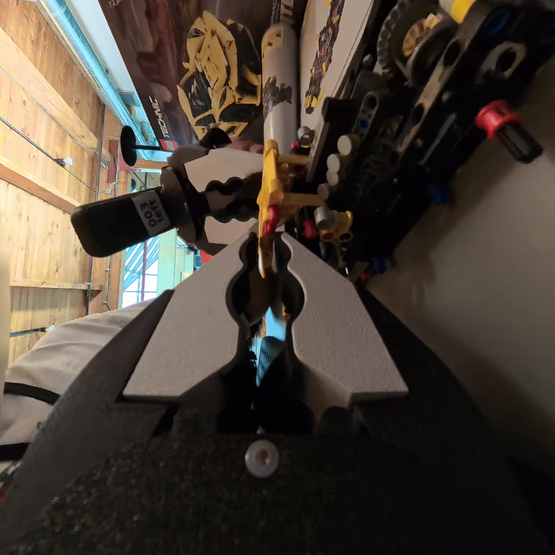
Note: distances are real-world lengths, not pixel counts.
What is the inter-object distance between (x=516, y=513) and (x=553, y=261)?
0.190ft

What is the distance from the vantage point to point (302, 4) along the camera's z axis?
336 mm

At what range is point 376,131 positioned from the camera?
0.11 metres

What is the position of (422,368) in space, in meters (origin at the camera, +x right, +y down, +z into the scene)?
(0.035, 0.022, 0.072)

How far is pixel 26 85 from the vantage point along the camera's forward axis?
129.14 inches

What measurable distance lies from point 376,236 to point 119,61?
6.11m

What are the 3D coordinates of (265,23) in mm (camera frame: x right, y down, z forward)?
(-17, -339, 358)

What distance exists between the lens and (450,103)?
0.08 m

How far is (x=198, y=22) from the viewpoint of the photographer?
35.7cm

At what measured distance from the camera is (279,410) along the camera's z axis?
26.1cm

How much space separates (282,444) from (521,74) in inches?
4.21

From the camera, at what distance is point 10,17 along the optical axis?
3.07m

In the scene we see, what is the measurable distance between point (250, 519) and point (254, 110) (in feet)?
1.92

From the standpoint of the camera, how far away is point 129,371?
0.07m

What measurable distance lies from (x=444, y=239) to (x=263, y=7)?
40.8cm

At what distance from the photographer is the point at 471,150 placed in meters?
0.10

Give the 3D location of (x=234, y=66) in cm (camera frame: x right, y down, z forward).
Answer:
(-6.7, -33.0, 42.2)

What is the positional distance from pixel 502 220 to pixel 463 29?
0.174ft
